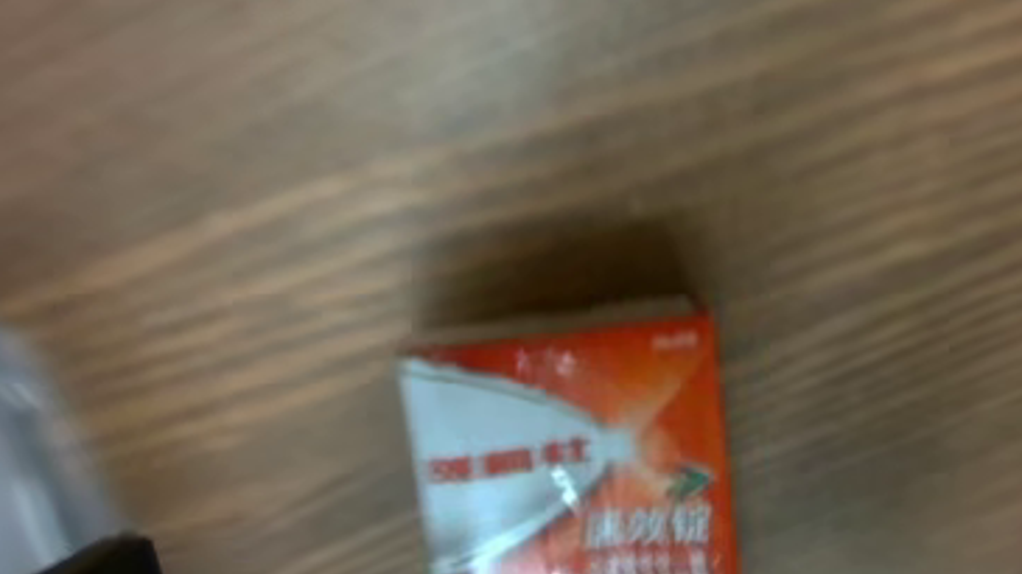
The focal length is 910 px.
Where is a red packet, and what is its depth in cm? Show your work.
Pixel: (564, 410)
Opposite edges: (427, 521), (728, 489)
Size in the image = √((728 − 427)² + (521 − 489)²) = 303 px
True size ≈ 6.8 cm
Depth = focal length × true size ÷ size in the image = 910 × 6.8 ÷ 303 = 20.4 cm
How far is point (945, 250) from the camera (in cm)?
22.9
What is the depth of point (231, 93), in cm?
22.0
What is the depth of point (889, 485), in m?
0.24
